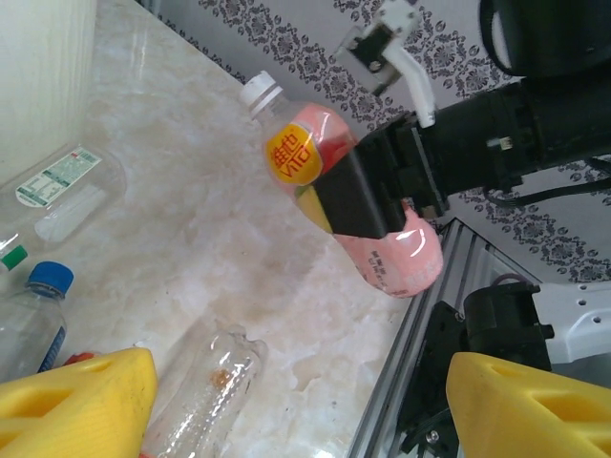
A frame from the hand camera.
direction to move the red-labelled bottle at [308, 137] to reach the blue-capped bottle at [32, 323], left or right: left
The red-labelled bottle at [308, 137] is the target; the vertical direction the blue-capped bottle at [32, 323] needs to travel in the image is up.
